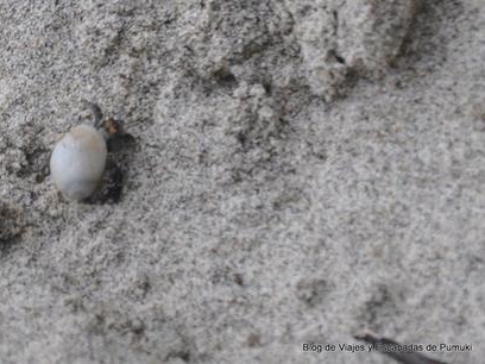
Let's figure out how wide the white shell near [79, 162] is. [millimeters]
Around 11mm across.
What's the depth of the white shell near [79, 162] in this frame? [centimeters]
The camera is 22.9cm from the white shell near [79, 162].
